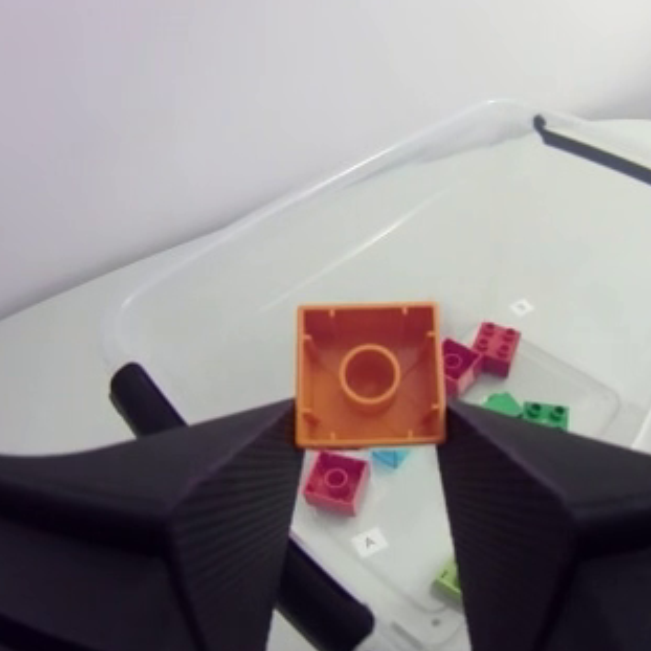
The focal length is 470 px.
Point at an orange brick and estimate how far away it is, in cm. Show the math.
Pixel: (371, 377)
Opposite edges: (296, 377), (443, 374)
Size in pixels = √((443 - 296)² + (377 - 374)²) = 147 px
Real size ≈ 3.1 cm
Depth = focal length × real size / size in pixels = 470 × 3.1 / 147 = 9.9 cm
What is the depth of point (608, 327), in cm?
36.7
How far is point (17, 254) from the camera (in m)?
0.41
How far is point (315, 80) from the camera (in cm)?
47.9
